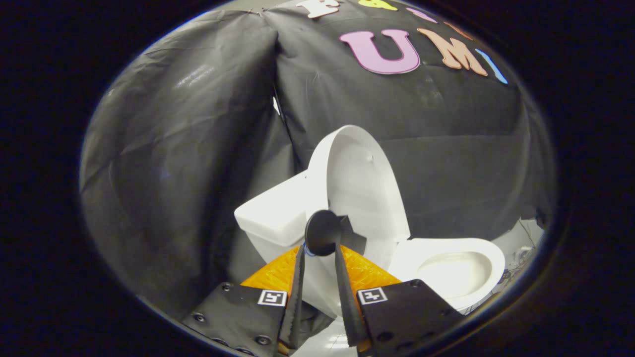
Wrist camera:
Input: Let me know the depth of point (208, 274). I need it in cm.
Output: 23.8
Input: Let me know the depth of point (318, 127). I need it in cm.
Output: 57.9
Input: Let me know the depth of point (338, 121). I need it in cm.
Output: 56.6
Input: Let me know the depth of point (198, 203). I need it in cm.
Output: 25.7
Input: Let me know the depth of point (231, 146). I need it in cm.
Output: 35.1
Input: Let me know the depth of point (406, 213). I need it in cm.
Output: 63.6
